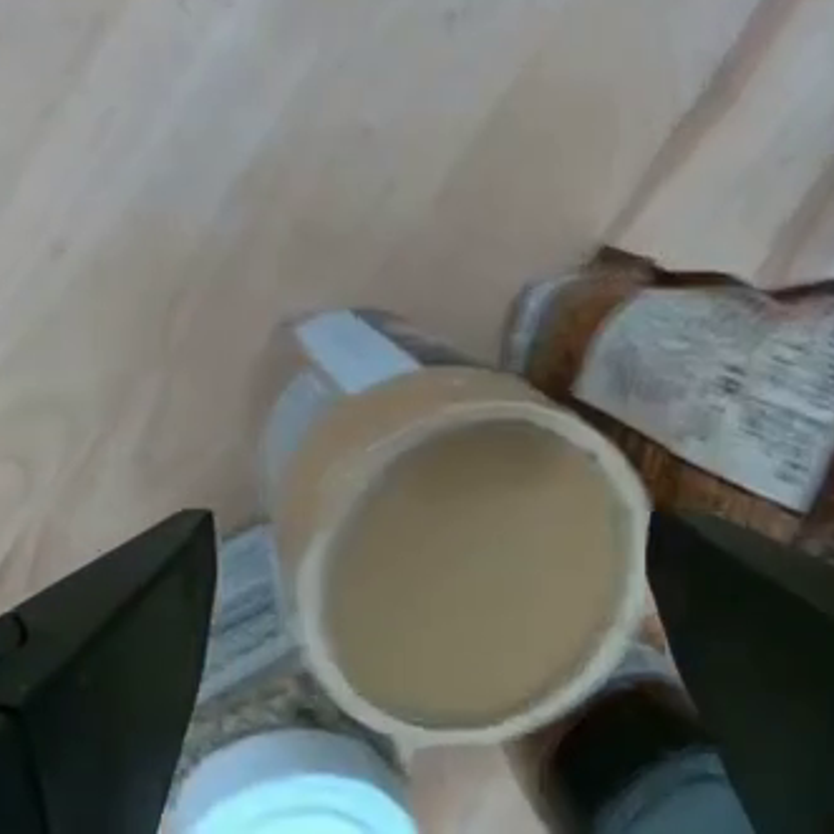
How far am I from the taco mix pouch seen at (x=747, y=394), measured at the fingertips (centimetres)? 7.6
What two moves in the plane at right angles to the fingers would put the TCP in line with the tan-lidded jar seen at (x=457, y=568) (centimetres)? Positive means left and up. [-0.5, -0.9]
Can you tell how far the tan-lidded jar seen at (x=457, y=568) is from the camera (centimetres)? 11.7
